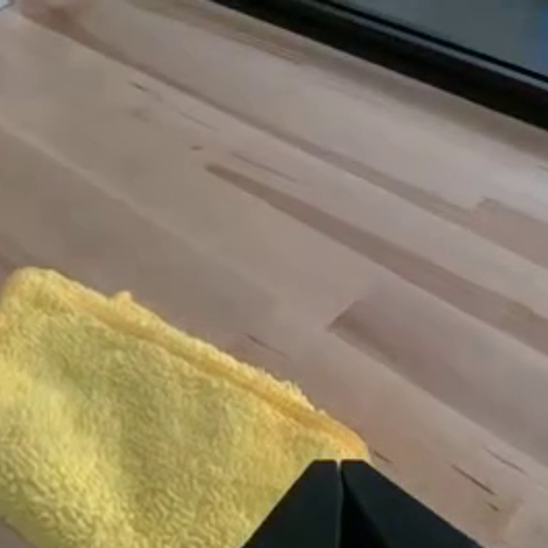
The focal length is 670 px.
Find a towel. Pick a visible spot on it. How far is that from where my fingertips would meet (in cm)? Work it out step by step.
Where the fingertips would meet: at (344, 488), depth ~ 10.9 cm
Towel: at (106, 443), depth ~ 21.9 cm
Ahead = object depth - fingertip depth = 21.9 - 10.9 = 11.0 cm
Right of the fingertips ~ -6.7 cm
Down from the fingertips ~ 0.4 cm
Straight-line distance = sqrt(ahead**2 + right**2 + down**2) = sqrt(11.0**2 + (-6.7)**2 + 0.4**2) = 12.9 cm
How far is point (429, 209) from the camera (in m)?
0.314
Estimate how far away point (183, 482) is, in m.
0.210
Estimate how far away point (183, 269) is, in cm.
28.9
